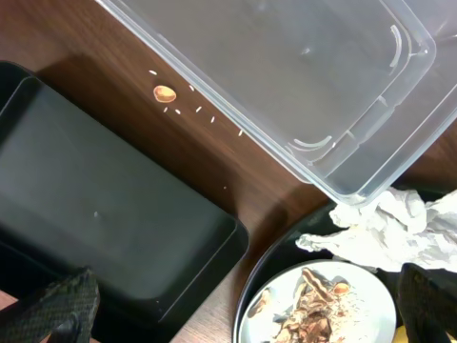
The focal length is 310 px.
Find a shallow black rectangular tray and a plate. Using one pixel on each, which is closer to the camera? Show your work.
Shallow black rectangular tray: pixel (15, 258), depth ≈ 31.6 cm
Plate: pixel (375, 304), depth ≈ 36.1 cm
Depths: 31.6 < 36.1
Closer to the camera: shallow black rectangular tray
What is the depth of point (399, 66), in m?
0.311
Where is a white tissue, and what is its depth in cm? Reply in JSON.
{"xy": [405, 230], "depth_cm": 31.8}
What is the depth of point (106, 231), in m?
0.324
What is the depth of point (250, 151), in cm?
32.0
